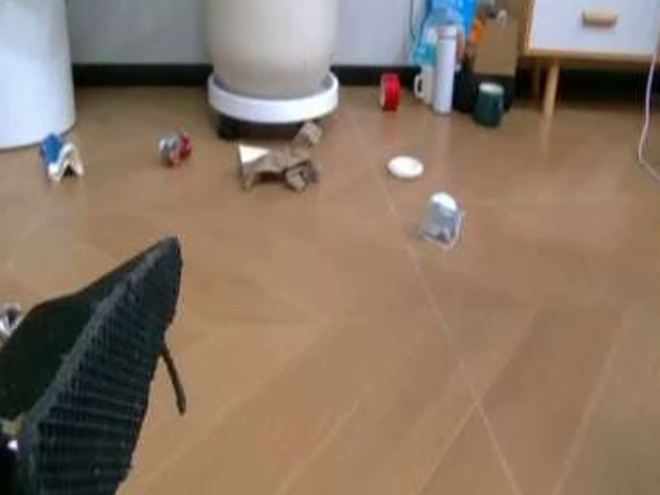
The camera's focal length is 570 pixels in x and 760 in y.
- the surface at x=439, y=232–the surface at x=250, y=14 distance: 2 feet
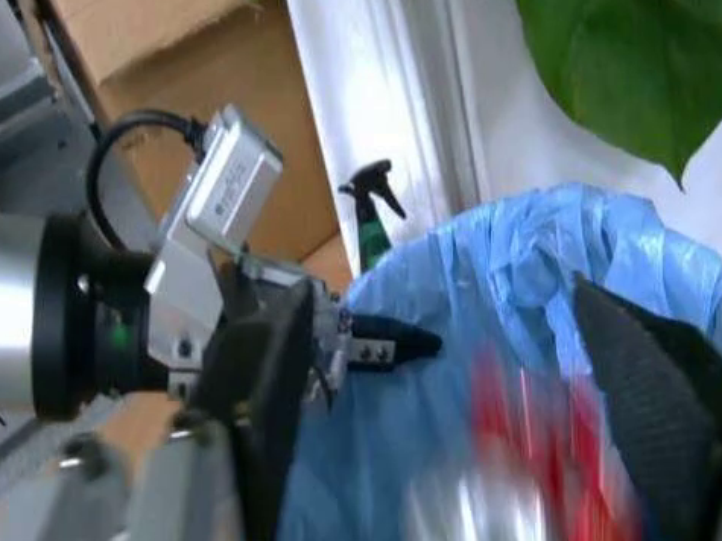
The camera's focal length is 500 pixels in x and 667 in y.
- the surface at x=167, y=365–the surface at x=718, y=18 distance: 1 foot
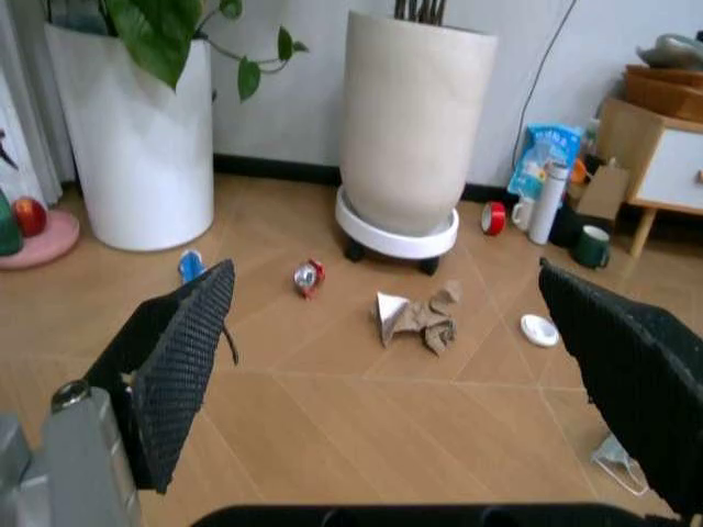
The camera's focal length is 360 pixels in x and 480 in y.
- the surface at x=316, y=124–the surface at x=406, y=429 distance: 3 feet
